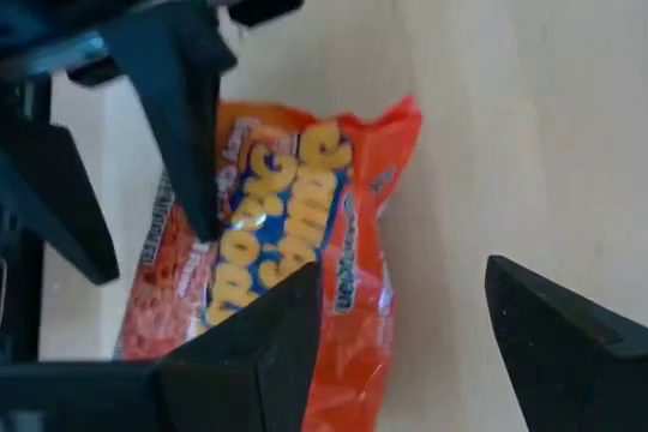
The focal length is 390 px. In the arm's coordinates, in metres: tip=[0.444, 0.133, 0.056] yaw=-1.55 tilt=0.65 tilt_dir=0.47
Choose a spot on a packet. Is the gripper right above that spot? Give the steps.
Packet: at (285, 228)
Spot straight below the gripper: (430, 289)
Error right in the image ≈ -0.043 m
Error up in the image ≈ 0.019 m
Image right, in the arm's axes = (cos(yaw), sin(yaw)) = (cos(-1.55), sin(-1.55)) = (0.021, -1.000)
Image up, in the arm's axes = (-sin(yaw), cos(yaw)) = (1.000, 0.021)
Move = error right × image right + error up × image up = -0.043 × (0.021, -1.000) + 0.019 × (1.000, 0.021) = (0.018, 0.043) m
Target = tip + move = (0.444, 0.133) + (0.018, 0.043) = (0.462, 0.176) m
Distance to move = √(0.018² + 0.043²) = 0.047 m
Lined up (within 0.02 m)? 0.047 ≥ 0.02, so no
